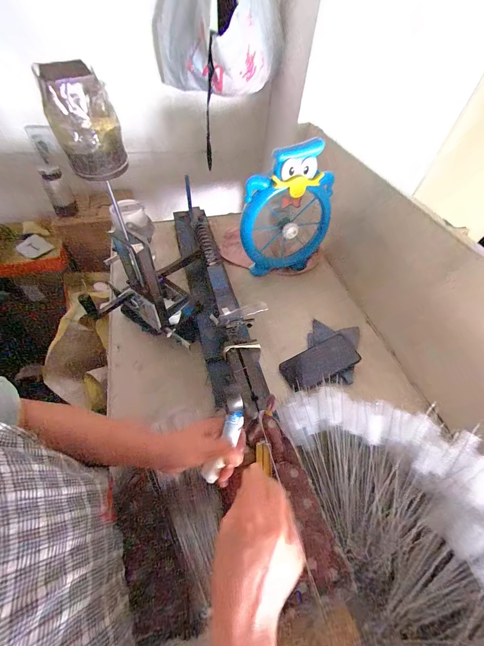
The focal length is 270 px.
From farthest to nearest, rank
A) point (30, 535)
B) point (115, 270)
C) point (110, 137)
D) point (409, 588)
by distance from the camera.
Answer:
point (115, 270) → point (409, 588) → point (110, 137) → point (30, 535)

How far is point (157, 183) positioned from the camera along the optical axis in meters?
1.40

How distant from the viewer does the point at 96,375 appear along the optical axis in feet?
2.11

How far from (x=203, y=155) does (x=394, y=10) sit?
744mm

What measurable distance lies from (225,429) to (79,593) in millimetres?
198

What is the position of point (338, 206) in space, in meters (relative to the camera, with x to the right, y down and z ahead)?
(0.281, -0.338, 0.776)

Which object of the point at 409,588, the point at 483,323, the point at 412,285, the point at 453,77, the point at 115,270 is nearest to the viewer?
the point at 409,588

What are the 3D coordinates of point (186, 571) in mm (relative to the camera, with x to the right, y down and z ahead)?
(-74, 330, 355)

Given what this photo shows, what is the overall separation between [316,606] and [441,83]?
1557 mm

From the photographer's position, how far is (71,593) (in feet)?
0.70

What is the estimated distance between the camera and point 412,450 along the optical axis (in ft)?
1.16

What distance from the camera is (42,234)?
114.2 cm

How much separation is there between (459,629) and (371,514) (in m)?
0.13

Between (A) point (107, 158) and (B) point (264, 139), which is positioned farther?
(B) point (264, 139)

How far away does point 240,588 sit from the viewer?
21.0cm

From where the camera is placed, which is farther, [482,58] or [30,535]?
[482,58]

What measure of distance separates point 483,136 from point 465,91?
0.46 meters

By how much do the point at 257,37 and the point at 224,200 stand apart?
75.5 centimetres

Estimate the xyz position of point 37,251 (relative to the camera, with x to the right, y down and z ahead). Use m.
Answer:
(-0.840, -0.294, 1.100)

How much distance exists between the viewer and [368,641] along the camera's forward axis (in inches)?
13.52

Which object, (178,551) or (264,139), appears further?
(264,139)

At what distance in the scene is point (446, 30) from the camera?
2.866 feet

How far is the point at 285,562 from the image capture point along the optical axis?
0.23 meters
